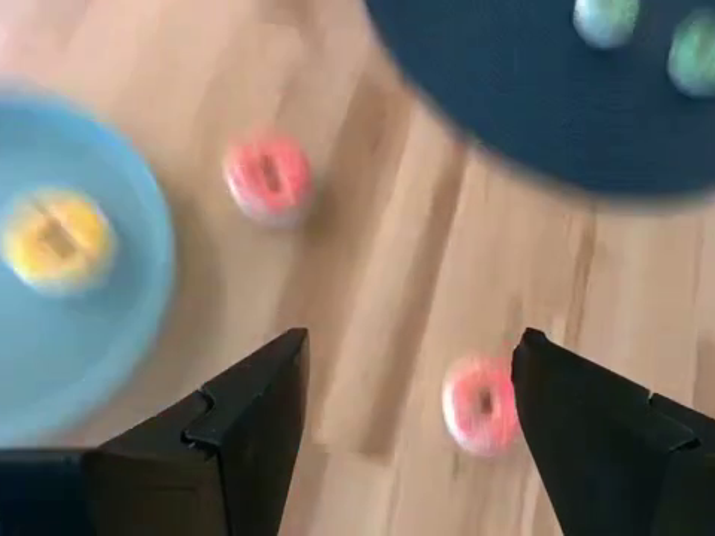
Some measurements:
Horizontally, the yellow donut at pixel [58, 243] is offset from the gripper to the left.
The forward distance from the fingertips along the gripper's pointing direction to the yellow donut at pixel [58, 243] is 13.7 centimetres.
